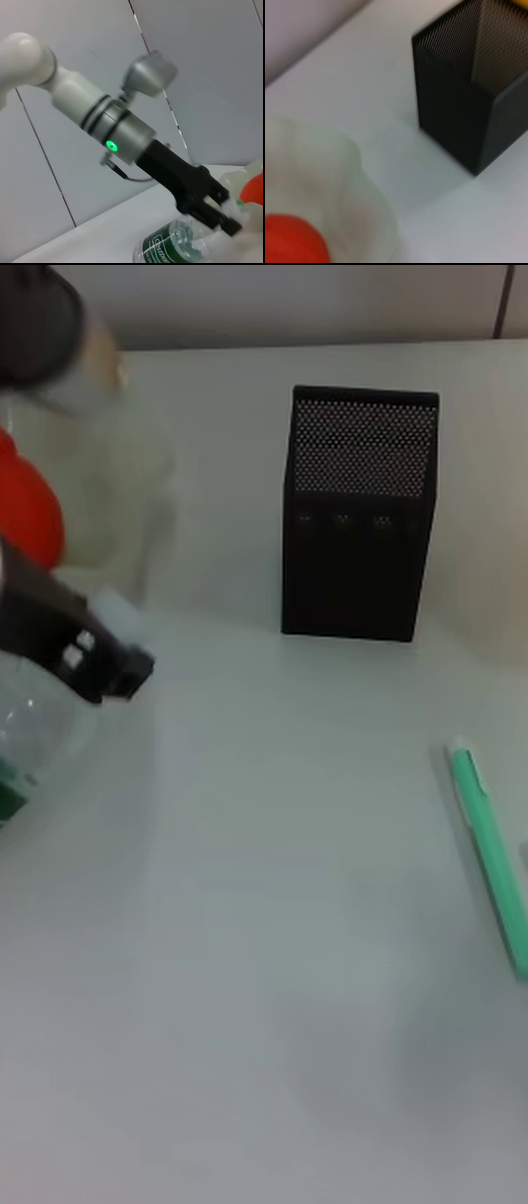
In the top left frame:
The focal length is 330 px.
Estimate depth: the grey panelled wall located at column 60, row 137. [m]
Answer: roughly 0.909 m
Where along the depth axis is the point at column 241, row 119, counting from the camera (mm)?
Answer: roughly 803 mm
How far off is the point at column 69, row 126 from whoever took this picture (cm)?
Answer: roughly 91.9 cm
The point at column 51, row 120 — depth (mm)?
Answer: roughly 901 mm
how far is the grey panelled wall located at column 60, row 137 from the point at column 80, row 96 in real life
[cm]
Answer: roughly 49.3 cm
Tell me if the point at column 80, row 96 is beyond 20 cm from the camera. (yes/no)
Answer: yes
